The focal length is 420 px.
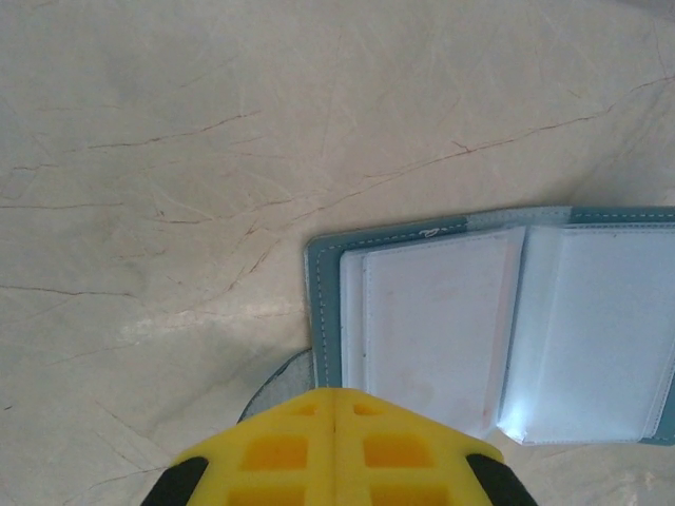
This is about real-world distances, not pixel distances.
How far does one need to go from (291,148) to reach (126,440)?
0.356 feet

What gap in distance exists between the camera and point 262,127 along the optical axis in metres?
0.11

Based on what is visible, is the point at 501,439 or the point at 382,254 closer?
the point at 382,254

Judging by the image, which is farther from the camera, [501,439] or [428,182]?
[501,439]

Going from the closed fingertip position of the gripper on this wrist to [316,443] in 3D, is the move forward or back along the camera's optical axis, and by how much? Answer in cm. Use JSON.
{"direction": "back", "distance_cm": 2.5}

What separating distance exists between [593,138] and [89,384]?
0.19m

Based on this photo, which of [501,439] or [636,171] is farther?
[501,439]

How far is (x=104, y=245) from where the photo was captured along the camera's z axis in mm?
112

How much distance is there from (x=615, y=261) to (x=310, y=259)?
0.358 feet

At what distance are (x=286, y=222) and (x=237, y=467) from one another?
7.7 centimetres

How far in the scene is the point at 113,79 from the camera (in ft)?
0.33

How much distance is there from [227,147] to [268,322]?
5.7 cm

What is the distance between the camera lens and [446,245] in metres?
0.14

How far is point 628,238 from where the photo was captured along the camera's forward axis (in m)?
0.14

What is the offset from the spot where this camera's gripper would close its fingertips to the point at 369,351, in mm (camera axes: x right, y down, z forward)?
(12, -2, 50)

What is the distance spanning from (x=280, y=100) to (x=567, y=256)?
11.2cm

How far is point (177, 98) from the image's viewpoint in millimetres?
106

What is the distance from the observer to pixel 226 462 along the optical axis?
0.205 feet

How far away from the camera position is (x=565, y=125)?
0.15 metres

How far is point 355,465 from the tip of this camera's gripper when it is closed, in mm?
32

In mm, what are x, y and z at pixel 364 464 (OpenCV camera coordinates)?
(5, 32, 62)

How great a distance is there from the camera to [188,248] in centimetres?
12.0

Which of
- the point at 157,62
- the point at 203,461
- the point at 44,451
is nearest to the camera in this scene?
the point at 203,461

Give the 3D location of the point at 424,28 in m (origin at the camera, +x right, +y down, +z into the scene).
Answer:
(0.027, -0.065, 0.119)

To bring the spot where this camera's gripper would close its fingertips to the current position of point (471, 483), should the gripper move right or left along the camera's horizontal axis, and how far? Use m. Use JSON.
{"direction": "right", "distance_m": 0.019}

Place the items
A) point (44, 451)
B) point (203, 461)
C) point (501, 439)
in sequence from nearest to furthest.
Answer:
point (203, 461) < point (44, 451) < point (501, 439)

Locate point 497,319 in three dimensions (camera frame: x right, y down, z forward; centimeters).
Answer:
(6.1, 2.4, 15.3)
